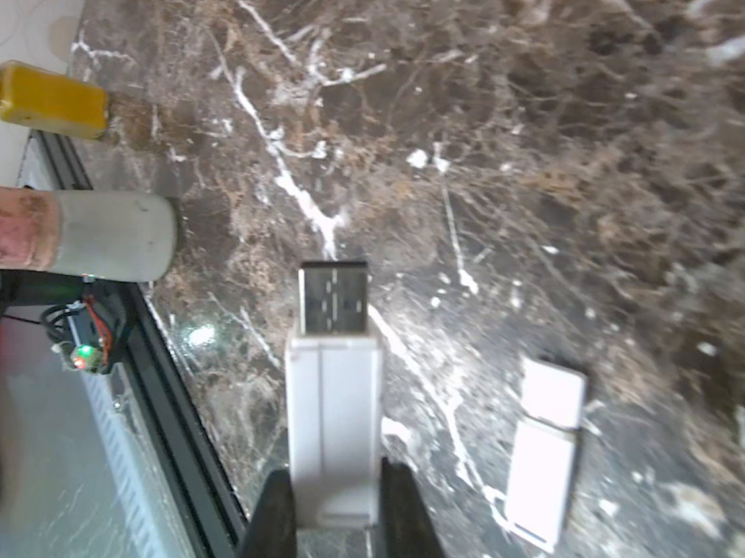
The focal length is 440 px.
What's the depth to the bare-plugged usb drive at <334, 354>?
The bare-plugged usb drive at <334, 354> sits about 8.0 cm away.
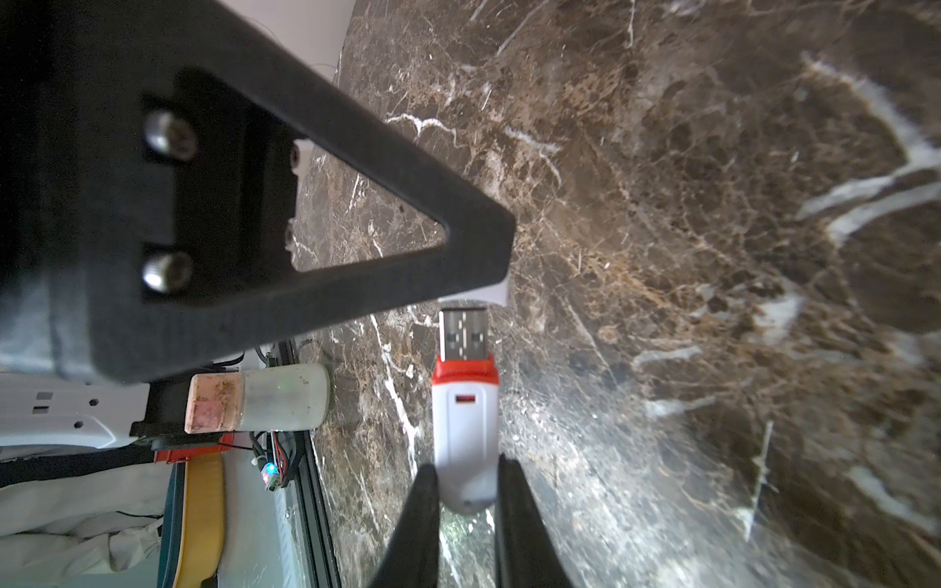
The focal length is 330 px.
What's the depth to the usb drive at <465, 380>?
The usb drive at <465, 380> sits about 8.4 cm away.
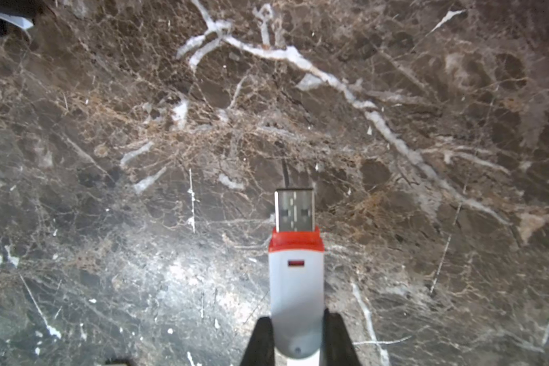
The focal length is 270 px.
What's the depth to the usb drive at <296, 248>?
The usb drive at <296, 248> sits about 8.4 cm away.
